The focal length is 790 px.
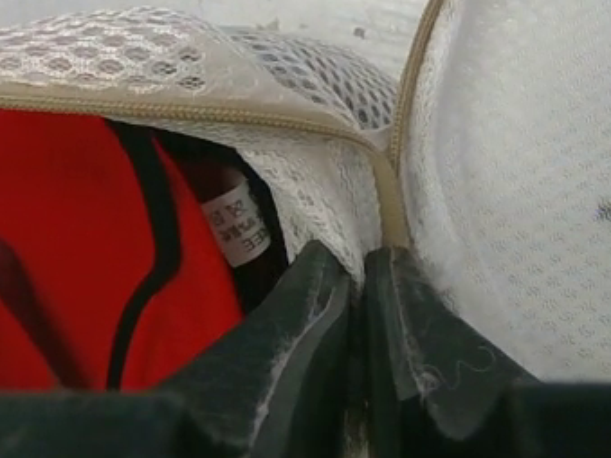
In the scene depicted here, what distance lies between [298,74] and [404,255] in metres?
0.041

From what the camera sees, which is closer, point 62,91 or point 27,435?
point 27,435

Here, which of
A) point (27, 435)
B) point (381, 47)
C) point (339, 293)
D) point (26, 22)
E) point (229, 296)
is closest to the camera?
point (27, 435)

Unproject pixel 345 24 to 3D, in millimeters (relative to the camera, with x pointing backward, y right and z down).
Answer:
(-246, 13, -66)

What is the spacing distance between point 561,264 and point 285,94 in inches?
3.19

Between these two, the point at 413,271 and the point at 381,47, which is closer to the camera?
the point at 413,271

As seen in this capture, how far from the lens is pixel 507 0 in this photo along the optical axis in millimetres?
166

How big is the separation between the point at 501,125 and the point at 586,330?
0.052 m

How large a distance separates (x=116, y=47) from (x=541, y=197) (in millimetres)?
99

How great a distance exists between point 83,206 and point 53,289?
0.021 meters

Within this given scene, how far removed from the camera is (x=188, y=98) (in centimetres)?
13.4

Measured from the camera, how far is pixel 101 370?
0.603 ft

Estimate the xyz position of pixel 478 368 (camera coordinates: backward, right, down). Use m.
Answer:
(-0.086, 0.019, 0.015)

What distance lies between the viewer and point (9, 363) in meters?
0.185

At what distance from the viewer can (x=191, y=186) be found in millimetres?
175

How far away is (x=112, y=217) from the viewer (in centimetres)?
18.3

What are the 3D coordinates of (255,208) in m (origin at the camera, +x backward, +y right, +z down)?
(-0.173, -0.011, -0.005)

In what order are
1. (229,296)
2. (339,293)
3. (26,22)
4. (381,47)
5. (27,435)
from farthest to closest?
(26,22), (381,47), (229,296), (339,293), (27,435)

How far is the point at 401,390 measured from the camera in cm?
8.1

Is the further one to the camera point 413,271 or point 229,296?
point 229,296

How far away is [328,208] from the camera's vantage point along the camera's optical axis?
13.9 centimetres

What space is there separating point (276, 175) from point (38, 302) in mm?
78

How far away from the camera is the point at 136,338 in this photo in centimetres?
18.0
